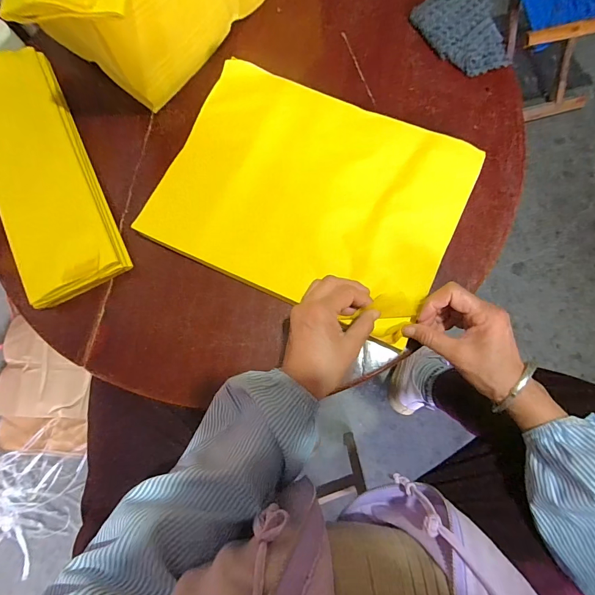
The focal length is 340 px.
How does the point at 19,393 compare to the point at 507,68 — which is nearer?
the point at 507,68

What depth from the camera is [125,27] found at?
382 mm

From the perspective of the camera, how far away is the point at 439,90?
0.47 m

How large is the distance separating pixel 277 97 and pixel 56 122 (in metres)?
0.30

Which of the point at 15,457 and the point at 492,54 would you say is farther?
the point at 15,457

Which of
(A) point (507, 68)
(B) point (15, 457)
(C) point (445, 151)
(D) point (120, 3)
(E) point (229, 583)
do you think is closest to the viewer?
(E) point (229, 583)

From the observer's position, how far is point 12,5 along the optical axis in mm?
342

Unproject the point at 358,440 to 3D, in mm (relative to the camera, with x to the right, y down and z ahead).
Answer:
(158, 369, 874)

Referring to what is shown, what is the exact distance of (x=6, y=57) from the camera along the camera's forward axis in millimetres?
483

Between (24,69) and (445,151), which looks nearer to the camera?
(445,151)

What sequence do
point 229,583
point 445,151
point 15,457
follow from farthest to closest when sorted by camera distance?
point 15,457, point 445,151, point 229,583

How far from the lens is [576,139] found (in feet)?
3.39

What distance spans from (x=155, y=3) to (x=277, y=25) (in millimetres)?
193

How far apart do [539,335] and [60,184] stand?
108.4 cm

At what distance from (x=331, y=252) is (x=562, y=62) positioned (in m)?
1.05

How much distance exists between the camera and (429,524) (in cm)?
23.6

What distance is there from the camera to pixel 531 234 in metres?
0.93

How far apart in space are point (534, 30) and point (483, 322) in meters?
0.79

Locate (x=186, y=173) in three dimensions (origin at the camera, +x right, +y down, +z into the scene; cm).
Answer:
(-14.1, -15.6, 44.4)

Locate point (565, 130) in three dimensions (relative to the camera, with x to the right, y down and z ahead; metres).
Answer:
(0.836, -0.518, 1.046)

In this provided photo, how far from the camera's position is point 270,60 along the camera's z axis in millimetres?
500

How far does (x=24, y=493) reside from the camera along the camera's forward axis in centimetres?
87.5

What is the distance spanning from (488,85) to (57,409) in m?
1.15
